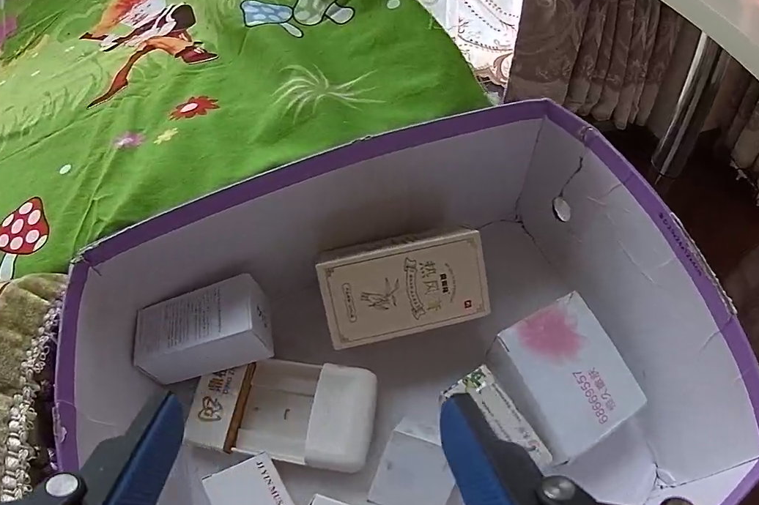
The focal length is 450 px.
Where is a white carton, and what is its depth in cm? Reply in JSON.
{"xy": [215, 328], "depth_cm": 25.6}
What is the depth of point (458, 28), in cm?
84.4
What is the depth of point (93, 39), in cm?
43.0
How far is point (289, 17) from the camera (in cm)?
32.1
